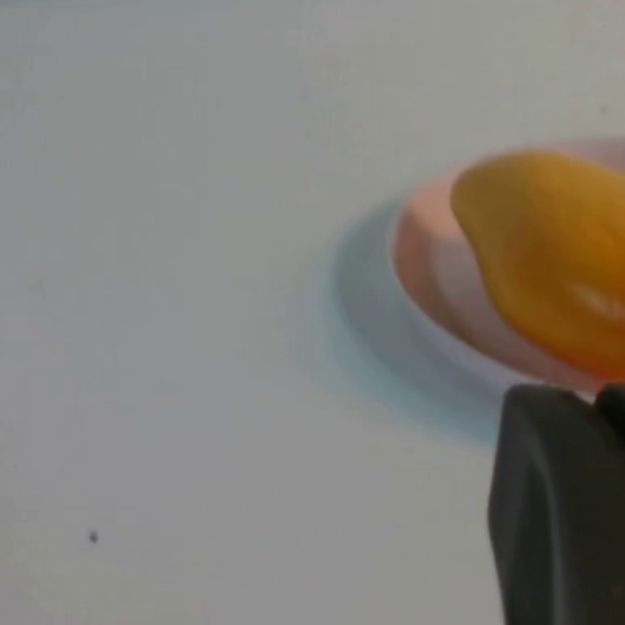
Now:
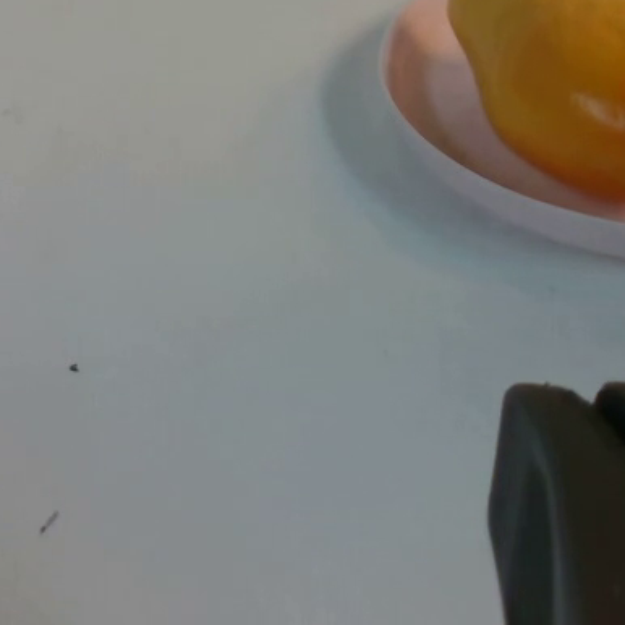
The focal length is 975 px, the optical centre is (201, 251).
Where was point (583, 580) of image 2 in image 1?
on the gripper
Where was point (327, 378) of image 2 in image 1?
[343, 557]
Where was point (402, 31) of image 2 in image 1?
[408, 219]
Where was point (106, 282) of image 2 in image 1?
[126, 454]
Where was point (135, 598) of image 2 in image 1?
out of view
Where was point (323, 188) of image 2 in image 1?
[336, 365]
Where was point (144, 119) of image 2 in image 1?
[165, 293]
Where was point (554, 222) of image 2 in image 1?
hidden
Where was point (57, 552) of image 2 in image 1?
out of view
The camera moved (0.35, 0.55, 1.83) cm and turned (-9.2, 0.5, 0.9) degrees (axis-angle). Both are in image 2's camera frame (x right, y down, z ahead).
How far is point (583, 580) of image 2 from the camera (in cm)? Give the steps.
Same point in image 1: it moves with the camera, so can't triangulate
Depth ≈ 7.0 cm
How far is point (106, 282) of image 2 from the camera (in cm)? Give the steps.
Same point in image 1: (126, 454)
Lens distortion: small
Corrected for the turn = (126, 454) rotated by (9.2, -0.5, -0.9) degrees = (121, 296)
Disparity in x = 121 - 106 = 15 px
Pixels from centre = 121 - 201 = -80 px
Depth = (focal length * move right - pixels from centre * move ahead) / disparity = (975 * 0.35 - (-80) * 1.83) / 15 = (341.25 - (-146.4)) / 15 = 487.65 / 15 = 32.5 cm
